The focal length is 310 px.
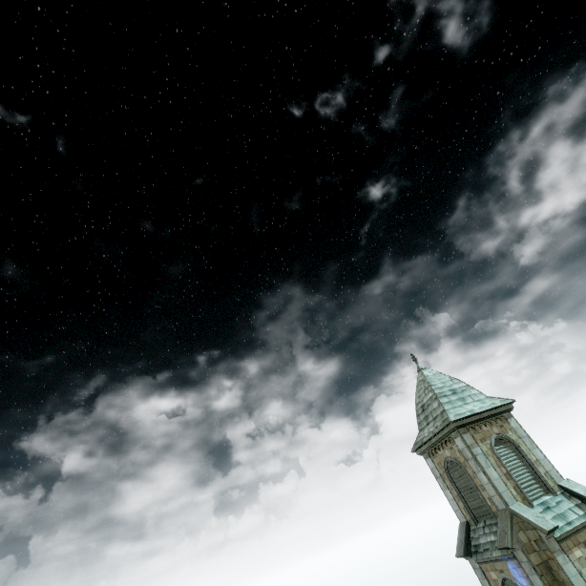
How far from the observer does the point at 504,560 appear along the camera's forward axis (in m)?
16.3

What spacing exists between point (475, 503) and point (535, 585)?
423 cm

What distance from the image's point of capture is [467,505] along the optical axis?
63.5 ft

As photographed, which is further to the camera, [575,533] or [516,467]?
[516,467]

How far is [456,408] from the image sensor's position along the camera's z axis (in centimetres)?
2095

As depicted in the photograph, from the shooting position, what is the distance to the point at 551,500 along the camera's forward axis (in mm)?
17079

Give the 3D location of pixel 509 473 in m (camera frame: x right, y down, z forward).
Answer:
(13.18, 11.08, 17.88)

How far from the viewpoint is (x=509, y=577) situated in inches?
636

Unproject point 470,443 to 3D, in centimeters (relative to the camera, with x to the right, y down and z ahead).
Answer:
(1150, 981, 1902)

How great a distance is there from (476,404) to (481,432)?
214cm

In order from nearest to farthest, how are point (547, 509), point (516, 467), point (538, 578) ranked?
point (538, 578) < point (547, 509) < point (516, 467)

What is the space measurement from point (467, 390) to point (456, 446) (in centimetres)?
461

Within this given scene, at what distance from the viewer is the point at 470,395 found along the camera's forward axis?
22.2m

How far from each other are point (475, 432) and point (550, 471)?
451 centimetres

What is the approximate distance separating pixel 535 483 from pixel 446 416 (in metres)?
5.70

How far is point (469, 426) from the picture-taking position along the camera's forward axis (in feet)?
64.9

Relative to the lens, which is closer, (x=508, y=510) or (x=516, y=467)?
(x=508, y=510)

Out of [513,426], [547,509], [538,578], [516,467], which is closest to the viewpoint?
[538,578]

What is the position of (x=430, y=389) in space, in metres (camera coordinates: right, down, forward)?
(10.74, 7.65, 22.79)

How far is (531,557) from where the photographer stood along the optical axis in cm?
1516

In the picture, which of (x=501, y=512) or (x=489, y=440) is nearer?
(x=501, y=512)

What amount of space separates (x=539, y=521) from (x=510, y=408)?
7174mm

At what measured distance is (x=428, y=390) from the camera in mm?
23128
